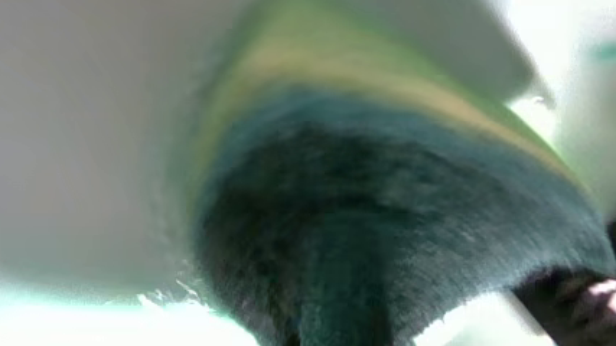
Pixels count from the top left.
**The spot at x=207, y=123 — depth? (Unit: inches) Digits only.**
2.9

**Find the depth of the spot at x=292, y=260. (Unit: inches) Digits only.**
3.3

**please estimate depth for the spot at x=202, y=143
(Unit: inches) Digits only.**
3.0

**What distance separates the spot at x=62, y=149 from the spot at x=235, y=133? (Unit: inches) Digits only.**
1.0

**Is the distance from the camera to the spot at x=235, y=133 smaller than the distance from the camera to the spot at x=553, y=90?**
yes

